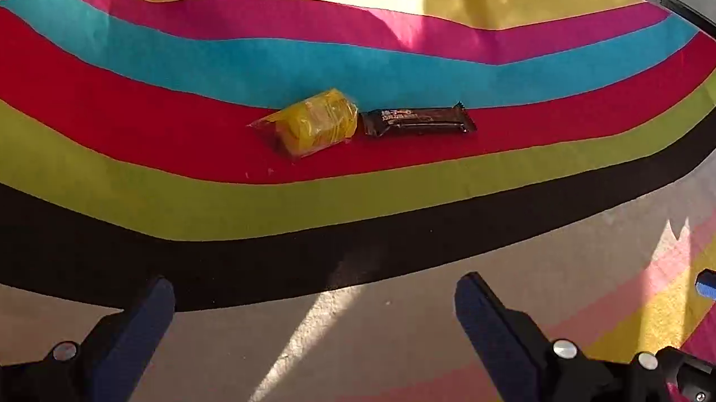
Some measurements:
**Question:** wondering how long the small yellow packet is
[centimetres] No need to be exact.
**Answer:** Probably 6 centimetres.

**Question:** Before I do anything, I need to know how wide the small yellow packet is. [centimetres] No need to be exact.
**Answer:** Around 4 centimetres, I'd say.

**Question:** Let me know the depth of the dark brown snack bar. [centimetres] No need to be exact.
**Answer:** The depth is 27 centimetres.

**Question:** how far away is the small yellow packet from the camera in this shot
[centimetres] No need to be exact.
**Answer:** Approximately 23 centimetres.

